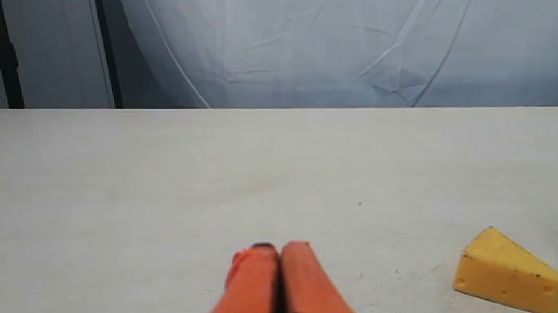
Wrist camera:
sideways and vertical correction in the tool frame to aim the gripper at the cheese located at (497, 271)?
To center the cheese located at (497, 271) on the tool axis, the gripper moves 15.5 centimetres right and 13.6 centimetres down.

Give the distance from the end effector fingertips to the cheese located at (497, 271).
The gap between the jaw tips and the cheese located at (497, 271) is about 29.1 centimetres.

